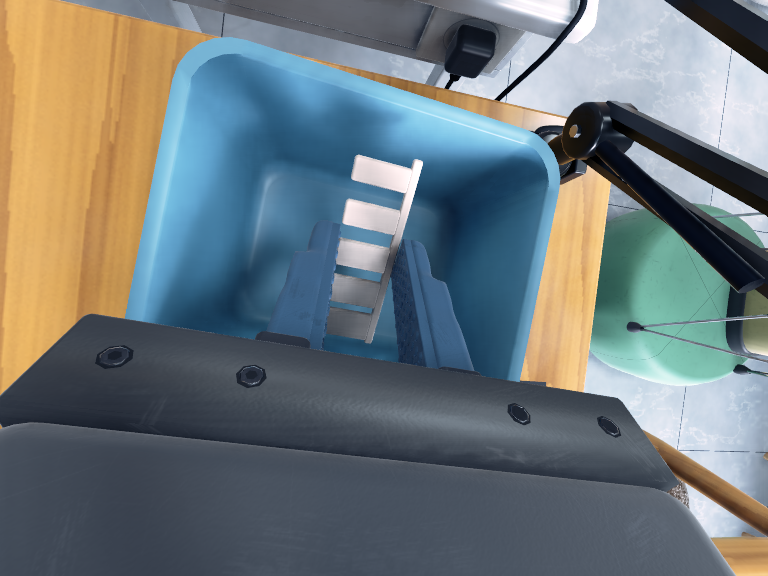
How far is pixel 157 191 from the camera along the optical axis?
12.0 cm

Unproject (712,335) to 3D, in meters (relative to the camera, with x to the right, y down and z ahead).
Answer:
(0.892, 0.129, 0.926)

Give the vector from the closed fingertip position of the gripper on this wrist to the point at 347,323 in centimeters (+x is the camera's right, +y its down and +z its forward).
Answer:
(-1.0, 3.4, 1.4)

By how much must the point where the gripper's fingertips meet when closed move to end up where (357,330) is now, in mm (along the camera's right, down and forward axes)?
(-6, 38, 16)

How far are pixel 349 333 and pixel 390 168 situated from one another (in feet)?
0.26

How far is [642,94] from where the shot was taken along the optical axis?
1.11 metres

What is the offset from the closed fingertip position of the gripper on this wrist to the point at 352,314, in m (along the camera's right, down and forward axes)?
(-0.008, 0.029, 0.012)

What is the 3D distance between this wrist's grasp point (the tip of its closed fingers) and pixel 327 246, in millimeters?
30

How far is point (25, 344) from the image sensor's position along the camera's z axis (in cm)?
18.1

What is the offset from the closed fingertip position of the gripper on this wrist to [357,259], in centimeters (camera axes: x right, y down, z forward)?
(-0.4, 0.4, 0.0)

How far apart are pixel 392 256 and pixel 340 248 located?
2.3 centimetres

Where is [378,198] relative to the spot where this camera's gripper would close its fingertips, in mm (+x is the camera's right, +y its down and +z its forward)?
(4, -38, 58)

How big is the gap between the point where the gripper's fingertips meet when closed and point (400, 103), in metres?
0.06

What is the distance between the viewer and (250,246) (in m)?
0.20

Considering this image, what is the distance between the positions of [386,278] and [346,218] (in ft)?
0.11

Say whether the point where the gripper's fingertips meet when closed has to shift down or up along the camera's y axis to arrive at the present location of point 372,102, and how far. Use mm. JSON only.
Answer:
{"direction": "up", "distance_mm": 57}

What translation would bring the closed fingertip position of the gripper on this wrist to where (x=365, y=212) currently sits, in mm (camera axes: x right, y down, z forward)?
(0, -15, -9)

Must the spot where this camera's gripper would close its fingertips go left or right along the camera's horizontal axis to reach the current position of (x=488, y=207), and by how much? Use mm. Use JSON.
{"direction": "right", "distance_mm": 64}

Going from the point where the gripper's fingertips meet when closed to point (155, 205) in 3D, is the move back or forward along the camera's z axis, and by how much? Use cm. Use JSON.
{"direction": "back", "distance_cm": 3.2}

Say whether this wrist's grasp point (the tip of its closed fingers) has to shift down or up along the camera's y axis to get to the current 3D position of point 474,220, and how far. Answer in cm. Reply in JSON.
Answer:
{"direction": "up", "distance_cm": 2.2}
